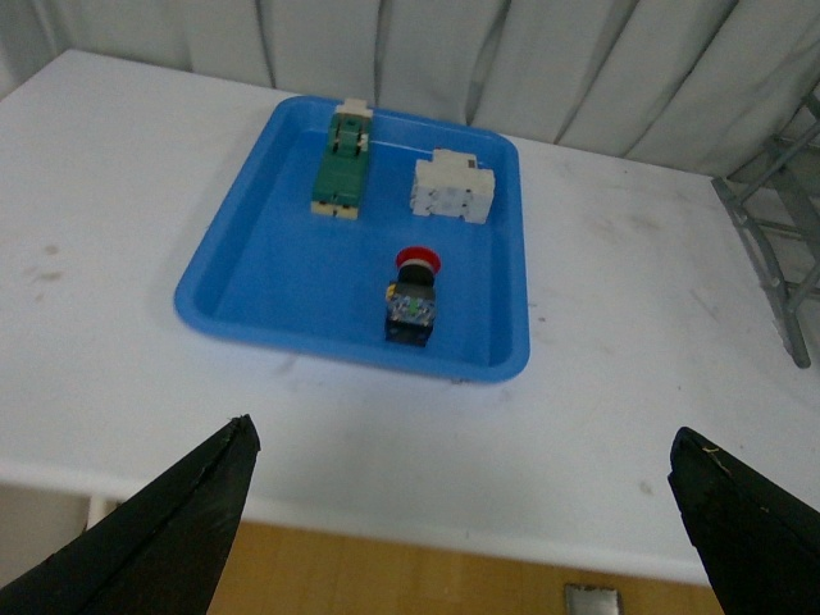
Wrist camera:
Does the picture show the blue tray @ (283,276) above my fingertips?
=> yes
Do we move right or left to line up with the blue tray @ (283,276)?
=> left
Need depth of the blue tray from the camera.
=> 426 millimeters
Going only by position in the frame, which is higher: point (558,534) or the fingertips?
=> the fingertips
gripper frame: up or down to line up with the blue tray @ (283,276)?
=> down
